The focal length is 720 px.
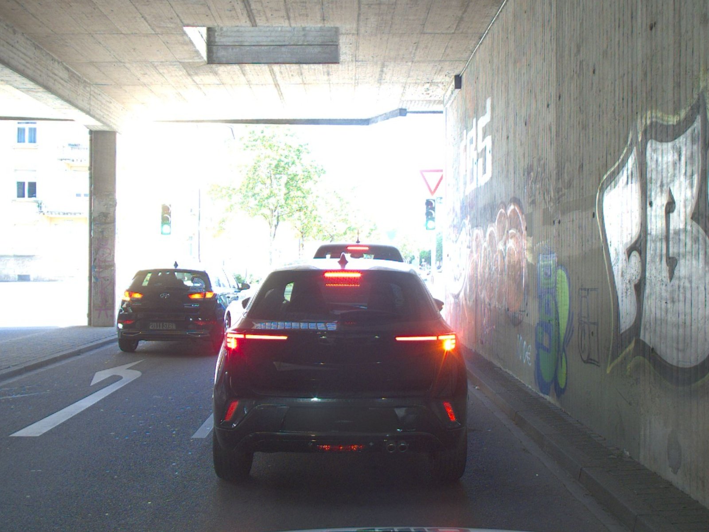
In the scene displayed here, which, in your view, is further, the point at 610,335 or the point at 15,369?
the point at 15,369

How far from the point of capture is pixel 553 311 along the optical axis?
763 cm

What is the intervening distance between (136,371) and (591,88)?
6.89 m

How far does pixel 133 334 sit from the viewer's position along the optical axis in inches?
454

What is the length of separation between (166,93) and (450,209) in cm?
627

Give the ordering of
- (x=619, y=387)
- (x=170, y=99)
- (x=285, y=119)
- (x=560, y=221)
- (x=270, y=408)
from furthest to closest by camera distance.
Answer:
(x=285, y=119), (x=170, y=99), (x=560, y=221), (x=619, y=387), (x=270, y=408)

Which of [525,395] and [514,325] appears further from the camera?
[514,325]

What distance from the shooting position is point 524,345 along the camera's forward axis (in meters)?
8.85

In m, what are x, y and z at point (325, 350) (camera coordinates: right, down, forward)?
(-0.18, 0.51, 4.56)

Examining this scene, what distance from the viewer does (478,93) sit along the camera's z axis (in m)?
11.9

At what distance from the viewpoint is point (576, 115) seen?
6.90 meters

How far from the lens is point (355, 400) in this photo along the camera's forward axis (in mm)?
4422

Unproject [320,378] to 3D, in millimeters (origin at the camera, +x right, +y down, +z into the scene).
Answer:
(-215, 676, 4528)

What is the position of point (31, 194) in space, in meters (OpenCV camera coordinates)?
(-22.84, -4.84, 51.31)

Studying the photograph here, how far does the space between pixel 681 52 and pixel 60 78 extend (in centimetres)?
1066

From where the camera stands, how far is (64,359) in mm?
11048

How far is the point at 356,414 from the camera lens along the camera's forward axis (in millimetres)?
4445

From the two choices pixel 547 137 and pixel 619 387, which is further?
pixel 547 137

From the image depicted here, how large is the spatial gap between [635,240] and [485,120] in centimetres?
626

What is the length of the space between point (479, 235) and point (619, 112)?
6.10 meters

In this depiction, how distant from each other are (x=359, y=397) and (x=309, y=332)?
0.51m

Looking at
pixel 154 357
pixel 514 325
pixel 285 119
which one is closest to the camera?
pixel 514 325

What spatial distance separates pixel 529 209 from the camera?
28.3 ft
